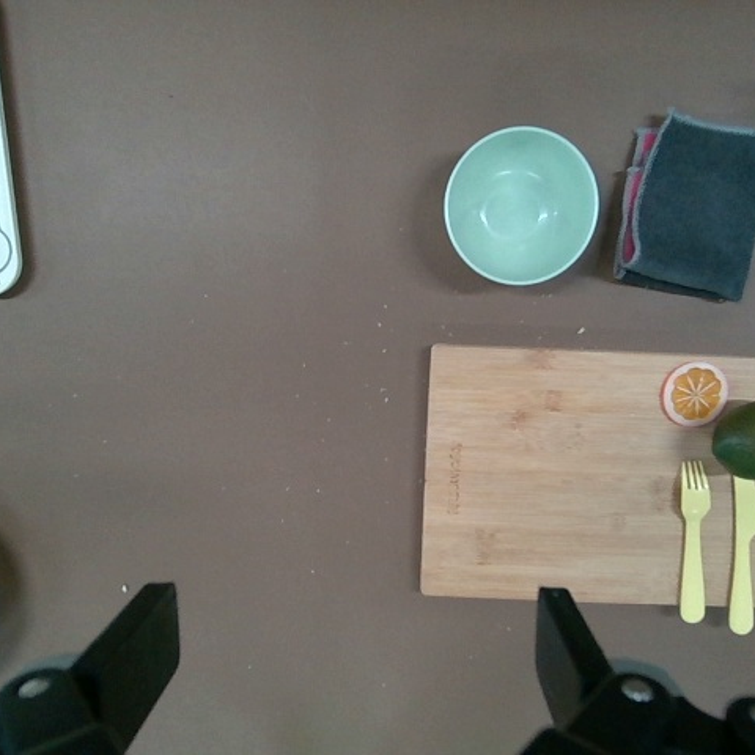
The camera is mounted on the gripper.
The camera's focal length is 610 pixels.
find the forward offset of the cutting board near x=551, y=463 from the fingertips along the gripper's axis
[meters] 0.375
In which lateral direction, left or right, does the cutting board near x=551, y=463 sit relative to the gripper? right
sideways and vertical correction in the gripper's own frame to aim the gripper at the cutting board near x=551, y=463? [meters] right by 0.147, then down by 0.059
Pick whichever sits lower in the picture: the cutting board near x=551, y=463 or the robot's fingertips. the robot's fingertips
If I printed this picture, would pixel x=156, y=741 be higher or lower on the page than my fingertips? lower
